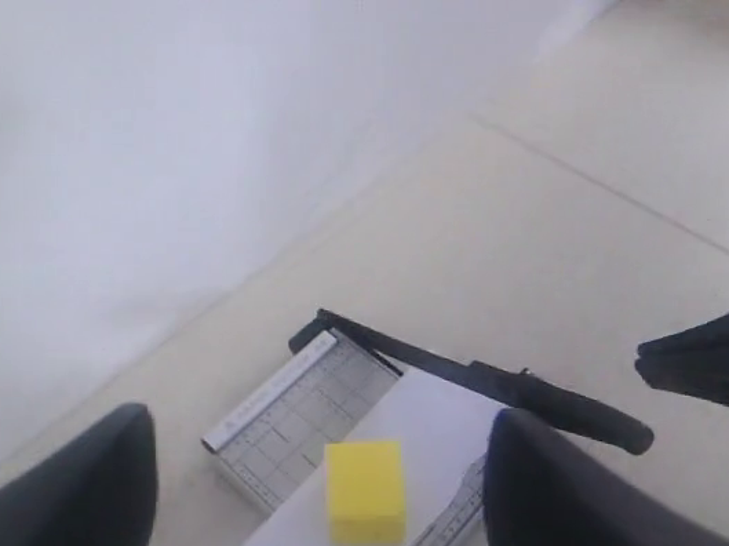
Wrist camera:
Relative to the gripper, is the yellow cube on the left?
no
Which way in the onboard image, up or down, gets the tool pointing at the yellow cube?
In the gripper's camera frame, the direction toward the yellow cube is down.
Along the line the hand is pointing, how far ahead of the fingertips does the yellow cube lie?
The yellow cube lies ahead of the gripper tips, along the gripper axis, by 340 mm.
